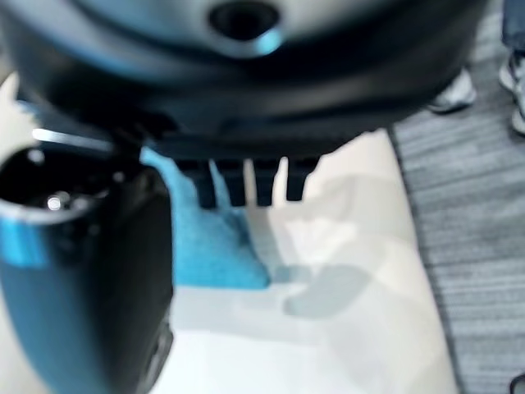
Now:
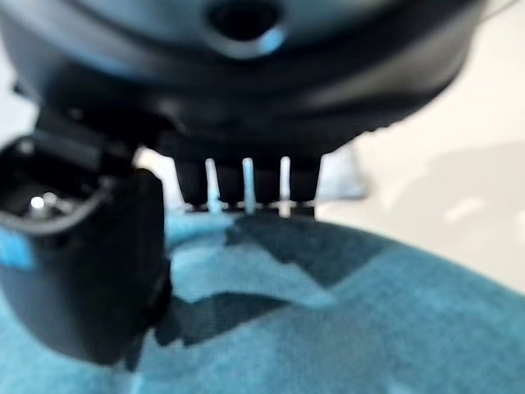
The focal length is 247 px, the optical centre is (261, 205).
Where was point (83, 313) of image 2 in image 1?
on the gripper
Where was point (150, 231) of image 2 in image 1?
on the gripper
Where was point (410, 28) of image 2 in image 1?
on the gripper
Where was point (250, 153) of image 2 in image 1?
on the gripper
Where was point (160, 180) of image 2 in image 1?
on the gripper
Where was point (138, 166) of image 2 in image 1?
on the gripper
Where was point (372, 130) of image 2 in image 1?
on the gripper
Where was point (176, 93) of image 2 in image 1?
on the gripper
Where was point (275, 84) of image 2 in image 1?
on the gripper
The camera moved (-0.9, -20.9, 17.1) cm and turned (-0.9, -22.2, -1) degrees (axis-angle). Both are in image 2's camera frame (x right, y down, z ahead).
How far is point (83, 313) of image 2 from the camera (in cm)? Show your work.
In image 1: it moves with the camera, so can't triangulate
Depth by eye ≈ 5.7 cm
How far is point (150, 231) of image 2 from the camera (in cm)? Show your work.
In image 1: it moves with the camera, so can't triangulate
Depth by eye ≈ 6.5 cm
